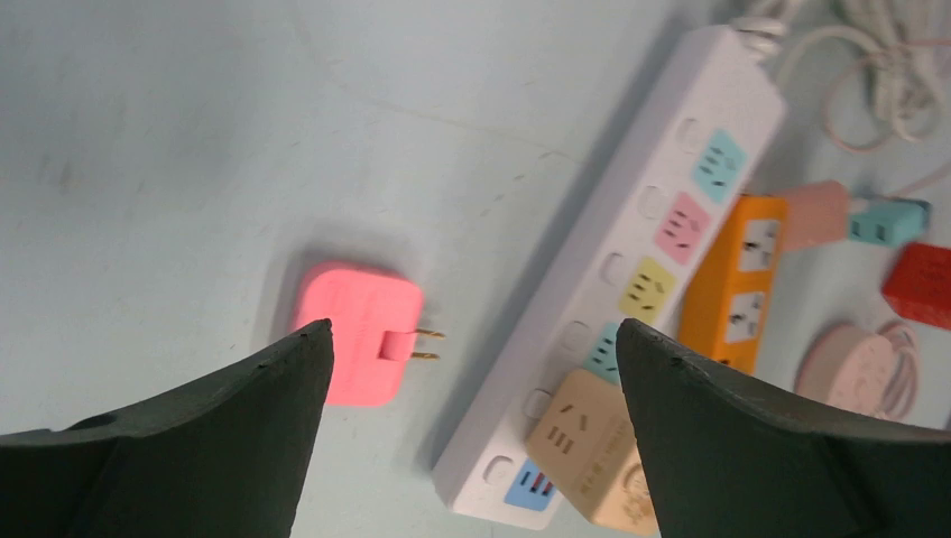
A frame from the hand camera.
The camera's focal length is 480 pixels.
<question>If the long white power strip gets towed away from the middle of the image, which side goes last, left or right?
A: right
B: left</question>
<answer>B</answer>
<question>Suppose the picture is spun 180°: on which side of the long white power strip does the pink plug adapter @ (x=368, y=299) land, right or left?
A: left
B: right</question>
<answer>B</answer>
<question>If you swept your eyes up from the bottom edge of the picture, which of the long white power strip or the pink plug adapter would you come to first?
A: the pink plug adapter
B: the long white power strip</question>
<answer>A</answer>
